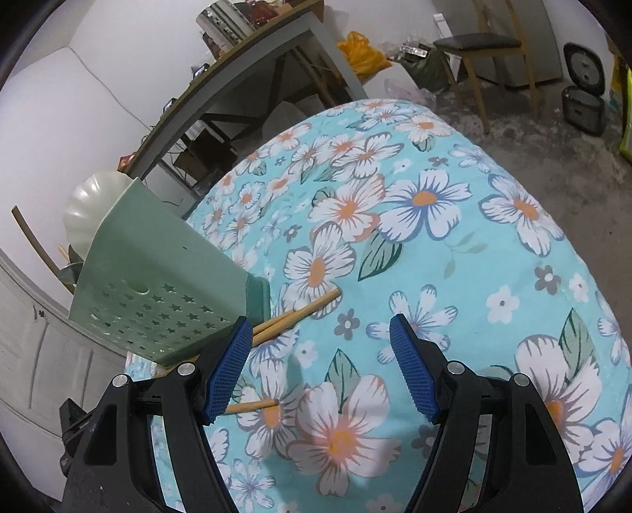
more remote of the spot at pixel <183, 169> and the spot at pixel <500, 100> - the spot at pixel <183, 169>
camera range to the spot at pixel <303, 110> - 1030 mm
far object the spot at pixel <139, 389> vs the spot at pixel <172, 335> - the spot at pixel <172, 335>
the spot at pixel <253, 90> camera distance - 1246 mm
